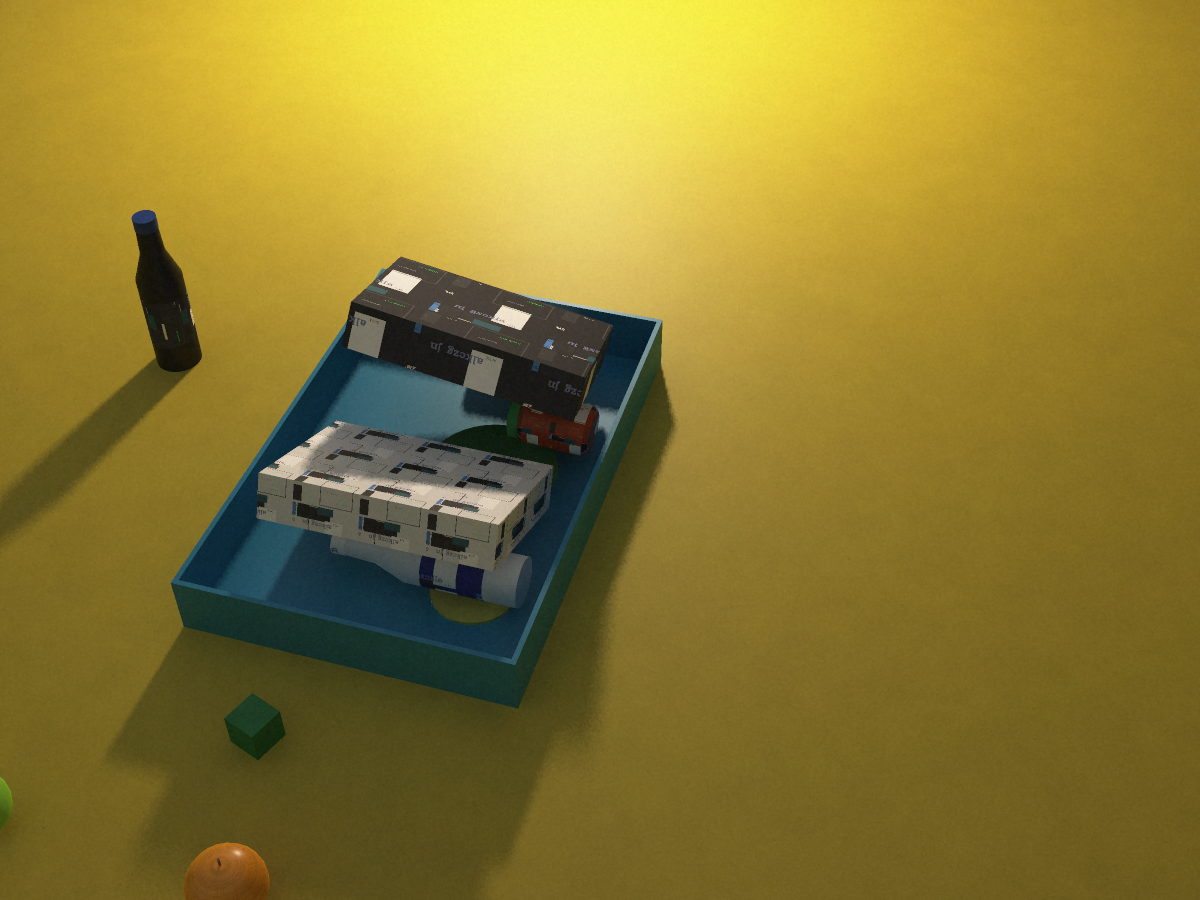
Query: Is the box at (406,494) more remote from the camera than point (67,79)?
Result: No.
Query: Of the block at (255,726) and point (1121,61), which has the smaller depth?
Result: I'd say the block at (255,726).
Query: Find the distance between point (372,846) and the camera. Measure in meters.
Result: Estimated at 1.48 m.
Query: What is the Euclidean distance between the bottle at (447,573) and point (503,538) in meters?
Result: Straight line: 0.10 m.
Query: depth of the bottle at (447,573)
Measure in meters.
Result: It's 1.67 m away.
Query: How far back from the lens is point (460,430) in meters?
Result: Its depth is about 1.91 m.
